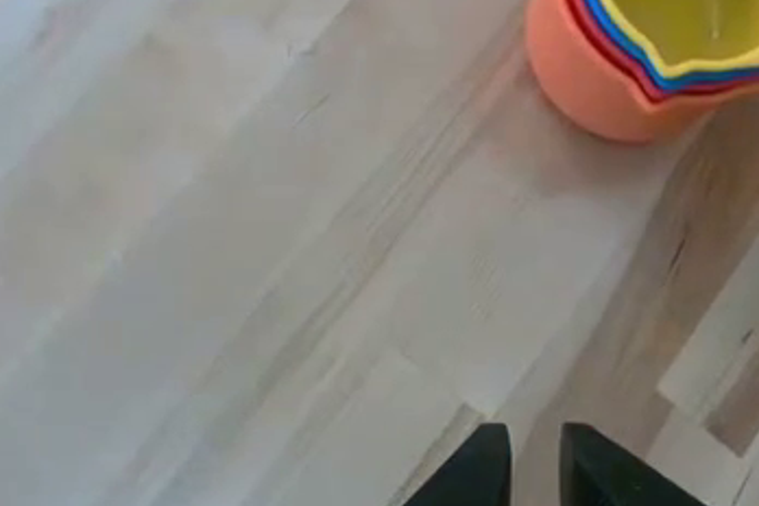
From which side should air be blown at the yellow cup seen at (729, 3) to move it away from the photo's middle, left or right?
left
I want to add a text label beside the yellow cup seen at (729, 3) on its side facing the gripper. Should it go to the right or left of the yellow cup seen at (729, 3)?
left
